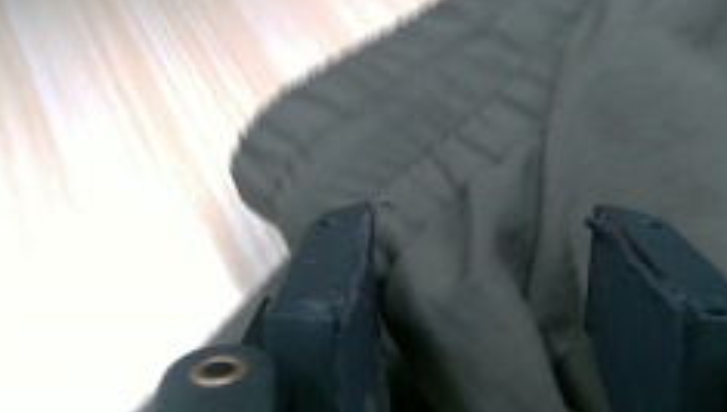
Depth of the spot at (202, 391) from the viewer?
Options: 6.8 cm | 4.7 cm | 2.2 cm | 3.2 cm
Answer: 6.8 cm
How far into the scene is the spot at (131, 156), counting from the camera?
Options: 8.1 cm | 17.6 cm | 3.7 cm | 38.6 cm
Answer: 17.6 cm
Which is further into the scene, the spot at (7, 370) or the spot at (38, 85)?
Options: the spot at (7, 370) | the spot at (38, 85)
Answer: the spot at (38, 85)
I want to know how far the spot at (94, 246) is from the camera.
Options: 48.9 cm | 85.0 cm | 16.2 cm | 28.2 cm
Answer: 16.2 cm
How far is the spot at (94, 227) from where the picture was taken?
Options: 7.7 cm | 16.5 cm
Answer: 16.5 cm
